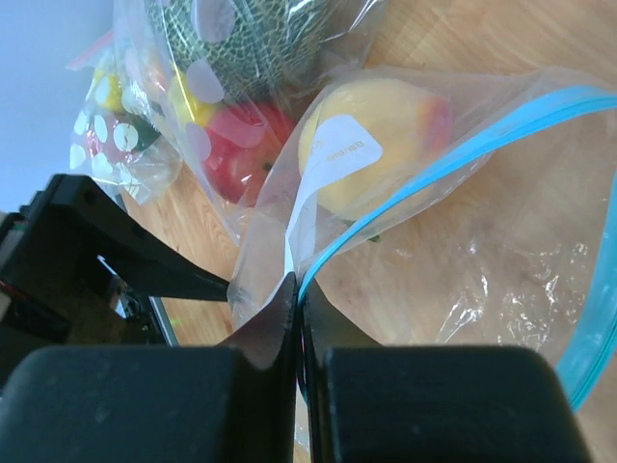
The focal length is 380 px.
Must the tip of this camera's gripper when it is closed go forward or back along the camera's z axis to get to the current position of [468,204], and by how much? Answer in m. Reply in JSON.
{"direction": "forward", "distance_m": 0.064}

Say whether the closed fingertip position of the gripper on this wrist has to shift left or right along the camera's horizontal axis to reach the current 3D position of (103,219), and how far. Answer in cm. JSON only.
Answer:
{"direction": "left", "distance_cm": 10.2}

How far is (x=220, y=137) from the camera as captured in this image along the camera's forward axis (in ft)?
0.781

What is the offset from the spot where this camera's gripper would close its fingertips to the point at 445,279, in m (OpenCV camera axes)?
(0.086, 0.009, 0.075)

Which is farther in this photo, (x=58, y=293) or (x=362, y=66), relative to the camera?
(x=362, y=66)

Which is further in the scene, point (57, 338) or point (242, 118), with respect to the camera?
point (242, 118)

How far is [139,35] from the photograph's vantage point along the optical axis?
0.252 m

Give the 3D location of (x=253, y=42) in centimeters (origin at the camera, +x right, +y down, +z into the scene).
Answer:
(-2.9, -10.7, 21.2)

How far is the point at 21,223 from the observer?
168mm

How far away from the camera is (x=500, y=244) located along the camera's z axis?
0.201 metres

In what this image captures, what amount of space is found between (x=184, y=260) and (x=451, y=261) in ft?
0.520

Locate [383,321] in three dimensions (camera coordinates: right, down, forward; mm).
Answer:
(55, 63, 258)

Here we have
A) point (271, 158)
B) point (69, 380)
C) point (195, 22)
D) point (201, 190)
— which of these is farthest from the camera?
point (201, 190)

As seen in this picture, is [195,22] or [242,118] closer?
[195,22]

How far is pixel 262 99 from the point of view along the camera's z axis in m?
0.235

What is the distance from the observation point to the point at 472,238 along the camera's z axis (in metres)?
0.212

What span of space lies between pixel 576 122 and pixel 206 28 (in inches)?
7.68

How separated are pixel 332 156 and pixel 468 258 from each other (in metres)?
0.111

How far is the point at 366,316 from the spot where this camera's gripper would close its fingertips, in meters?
0.133

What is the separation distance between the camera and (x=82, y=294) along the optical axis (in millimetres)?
197

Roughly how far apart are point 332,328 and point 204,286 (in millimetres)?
157

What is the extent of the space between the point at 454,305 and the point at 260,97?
6.84 inches

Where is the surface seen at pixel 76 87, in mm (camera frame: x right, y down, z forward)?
(-321, -201, 520)

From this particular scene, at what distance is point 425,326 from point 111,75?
15.15 inches

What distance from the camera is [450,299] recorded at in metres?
0.223

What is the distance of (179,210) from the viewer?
458 millimetres

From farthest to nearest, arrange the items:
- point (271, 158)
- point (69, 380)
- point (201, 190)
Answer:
point (201, 190) → point (271, 158) → point (69, 380)
